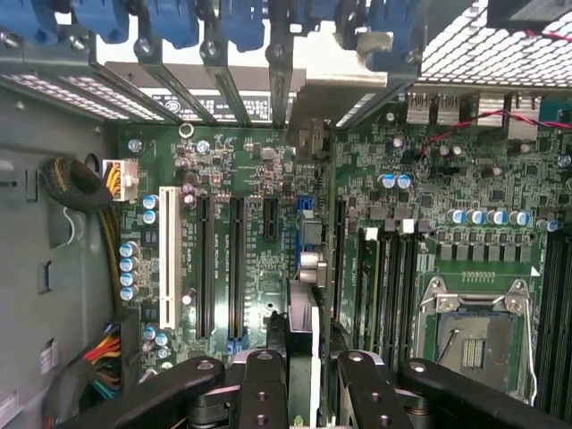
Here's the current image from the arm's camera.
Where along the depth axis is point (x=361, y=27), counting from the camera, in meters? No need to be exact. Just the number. 0.10
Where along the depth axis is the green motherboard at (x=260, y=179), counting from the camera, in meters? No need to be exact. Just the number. 0.22
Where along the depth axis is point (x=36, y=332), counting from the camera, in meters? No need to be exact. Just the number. 0.16
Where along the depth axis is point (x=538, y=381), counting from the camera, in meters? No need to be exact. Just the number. 0.23
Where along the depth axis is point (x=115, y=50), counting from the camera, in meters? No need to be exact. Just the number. 0.11
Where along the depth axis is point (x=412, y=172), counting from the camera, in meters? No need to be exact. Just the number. 0.22
